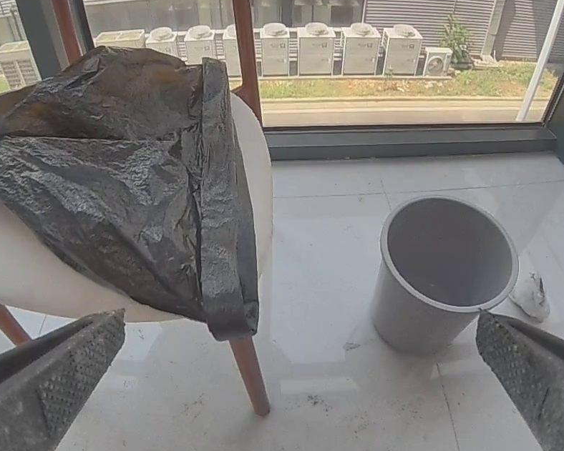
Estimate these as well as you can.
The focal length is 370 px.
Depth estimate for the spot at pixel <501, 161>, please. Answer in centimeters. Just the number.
104.1
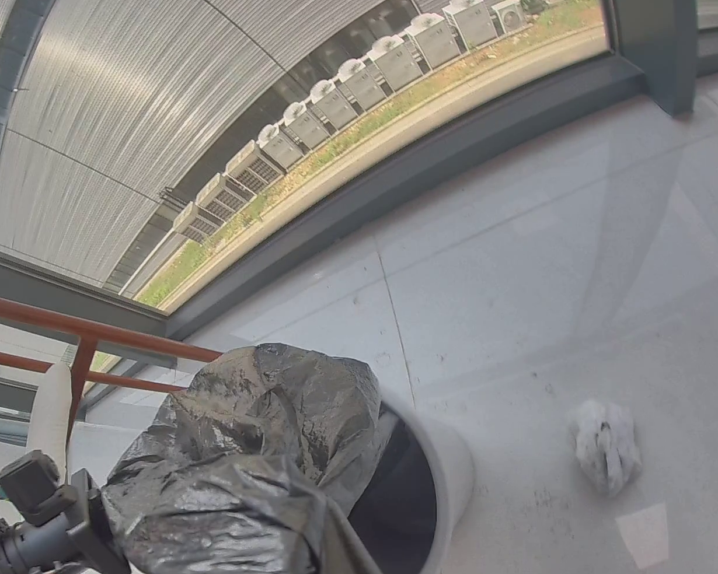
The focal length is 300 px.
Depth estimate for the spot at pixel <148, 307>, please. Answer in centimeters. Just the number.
87.3
